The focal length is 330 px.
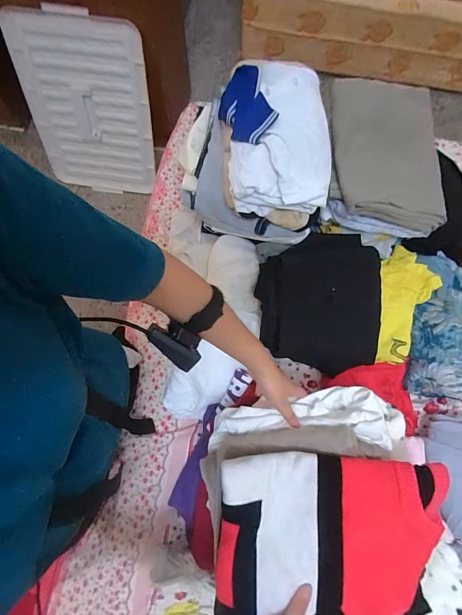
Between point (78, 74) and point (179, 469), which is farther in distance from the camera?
point (78, 74)

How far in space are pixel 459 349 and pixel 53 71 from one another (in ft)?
4.981

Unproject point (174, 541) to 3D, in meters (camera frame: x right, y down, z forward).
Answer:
(-0.104, 0.429, 0.613)

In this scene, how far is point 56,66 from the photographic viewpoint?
1173 millimetres

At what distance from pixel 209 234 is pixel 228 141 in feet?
0.758

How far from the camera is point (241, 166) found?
55.4 cm

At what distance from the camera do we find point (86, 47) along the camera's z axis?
3.686 feet

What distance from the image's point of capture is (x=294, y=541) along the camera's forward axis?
438mm

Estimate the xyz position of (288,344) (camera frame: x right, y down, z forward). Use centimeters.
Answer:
(11.9, 7.6, 69.2)

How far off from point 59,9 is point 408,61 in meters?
1.472

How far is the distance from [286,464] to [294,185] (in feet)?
1.412

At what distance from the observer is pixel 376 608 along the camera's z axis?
41.5 centimetres

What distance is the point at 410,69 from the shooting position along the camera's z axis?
1604mm

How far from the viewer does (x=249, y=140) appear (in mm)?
561

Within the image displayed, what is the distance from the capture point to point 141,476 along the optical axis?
2.086 feet

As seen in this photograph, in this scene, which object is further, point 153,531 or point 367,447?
point 153,531

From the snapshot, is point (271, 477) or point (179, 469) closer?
point (271, 477)

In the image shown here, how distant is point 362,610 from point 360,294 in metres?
0.466

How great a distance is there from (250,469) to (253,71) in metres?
0.626

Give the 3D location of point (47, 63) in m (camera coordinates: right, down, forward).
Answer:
(-0.644, -0.857, 1.174)

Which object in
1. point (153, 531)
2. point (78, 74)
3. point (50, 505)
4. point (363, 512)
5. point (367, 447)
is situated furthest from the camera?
point (78, 74)

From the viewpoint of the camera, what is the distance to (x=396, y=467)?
435 millimetres

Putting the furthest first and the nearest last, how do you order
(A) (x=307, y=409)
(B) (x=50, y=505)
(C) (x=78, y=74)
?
1. (C) (x=78, y=74)
2. (A) (x=307, y=409)
3. (B) (x=50, y=505)
